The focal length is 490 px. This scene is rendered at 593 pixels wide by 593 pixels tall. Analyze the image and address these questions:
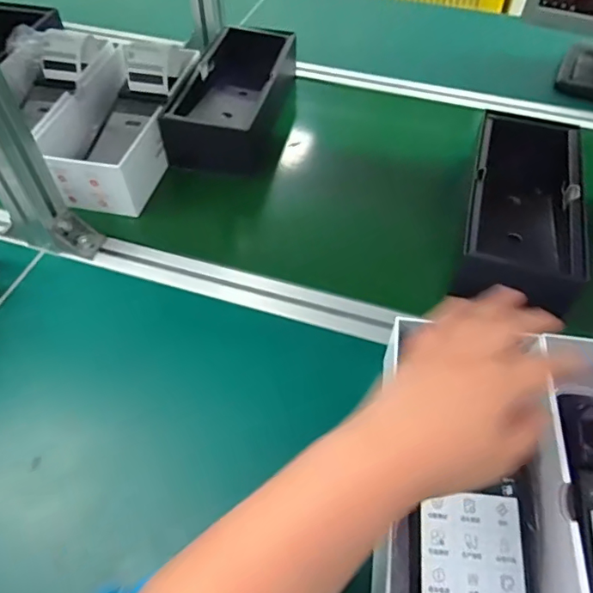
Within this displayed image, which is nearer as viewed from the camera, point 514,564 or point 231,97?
point 514,564

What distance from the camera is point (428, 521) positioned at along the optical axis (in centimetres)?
34.7

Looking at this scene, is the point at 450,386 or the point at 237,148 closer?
the point at 450,386

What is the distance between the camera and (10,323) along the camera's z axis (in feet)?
1.61

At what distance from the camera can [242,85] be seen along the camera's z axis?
724 mm

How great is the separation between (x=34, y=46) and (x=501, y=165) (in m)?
0.64

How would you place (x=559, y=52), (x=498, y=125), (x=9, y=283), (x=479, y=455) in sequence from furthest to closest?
(x=559, y=52), (x=498, y=125), (x=9, y=283), (x=479, y=455)

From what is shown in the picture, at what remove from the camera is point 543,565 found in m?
0.34

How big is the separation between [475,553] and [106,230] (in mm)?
499

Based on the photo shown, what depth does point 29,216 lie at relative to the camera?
0.51 metres

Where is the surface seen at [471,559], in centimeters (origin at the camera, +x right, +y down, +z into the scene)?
(11.9, 17.9, 33.6)

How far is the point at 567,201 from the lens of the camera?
533mm

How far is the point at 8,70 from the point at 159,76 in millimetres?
217

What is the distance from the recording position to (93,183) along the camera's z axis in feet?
1.81

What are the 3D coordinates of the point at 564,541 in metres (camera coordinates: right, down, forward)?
(0.172, 0.157, 0.317)

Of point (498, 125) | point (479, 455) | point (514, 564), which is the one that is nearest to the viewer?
point (479, 455)

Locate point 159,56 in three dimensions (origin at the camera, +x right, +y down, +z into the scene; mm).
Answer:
(-176, -308, 633)

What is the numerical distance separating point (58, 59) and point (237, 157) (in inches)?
11.58

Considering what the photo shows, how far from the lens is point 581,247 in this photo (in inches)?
18.54

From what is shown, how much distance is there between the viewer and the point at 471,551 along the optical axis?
338 mm

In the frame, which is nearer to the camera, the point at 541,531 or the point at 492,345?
the point at 492,345

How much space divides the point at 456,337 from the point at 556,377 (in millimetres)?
308

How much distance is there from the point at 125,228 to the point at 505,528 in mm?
491
